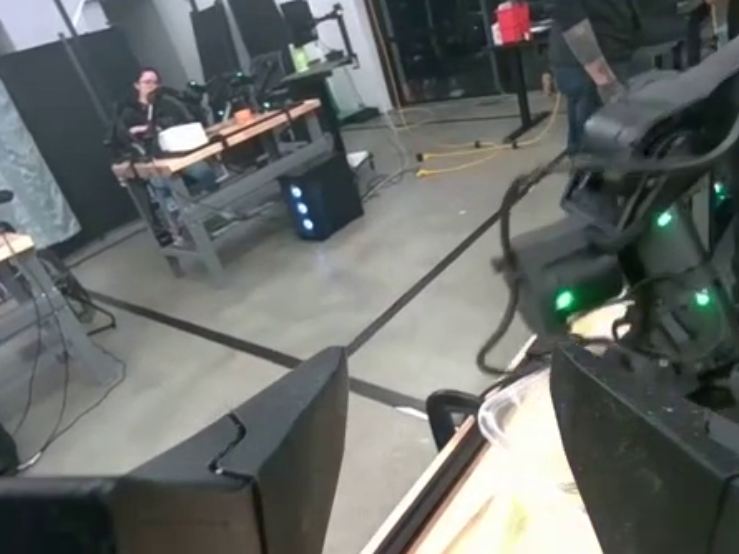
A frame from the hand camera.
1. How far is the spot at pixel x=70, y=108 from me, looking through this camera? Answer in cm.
Approximately 482.1 cm.
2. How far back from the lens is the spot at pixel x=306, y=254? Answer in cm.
Approximately 375.9 cm.
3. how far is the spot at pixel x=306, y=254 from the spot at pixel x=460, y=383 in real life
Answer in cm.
Approximately 191.2 cm.
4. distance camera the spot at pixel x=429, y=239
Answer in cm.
Approximately 343.0 cm.
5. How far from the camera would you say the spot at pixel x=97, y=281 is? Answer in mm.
Approximately 4504 mm.
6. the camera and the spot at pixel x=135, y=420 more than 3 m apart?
No.
